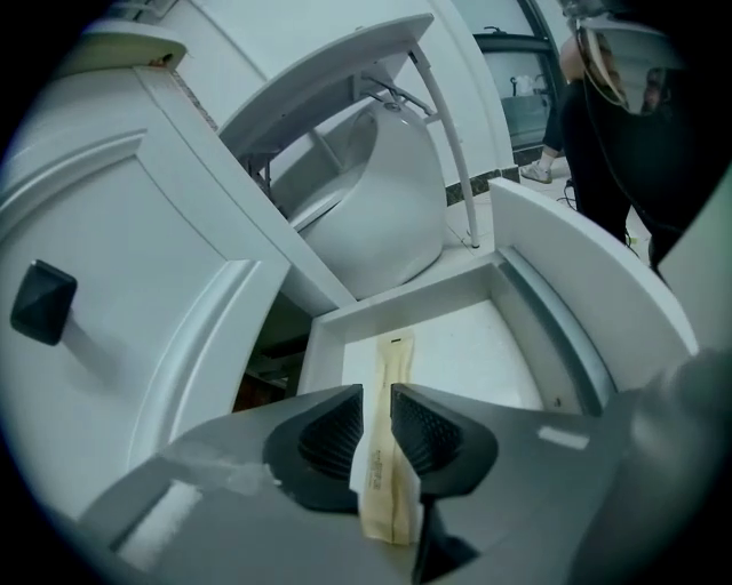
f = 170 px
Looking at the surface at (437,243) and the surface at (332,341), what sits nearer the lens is the surface at (332,341).
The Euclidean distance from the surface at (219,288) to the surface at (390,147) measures 536 mm.
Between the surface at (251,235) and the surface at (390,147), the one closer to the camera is the surface at (251,235).
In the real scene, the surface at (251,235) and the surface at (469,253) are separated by 724 mm, point to point.
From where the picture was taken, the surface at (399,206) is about 484 mm away.
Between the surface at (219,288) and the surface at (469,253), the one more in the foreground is the surface at (219,288).
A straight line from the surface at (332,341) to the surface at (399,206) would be 447 mm long.
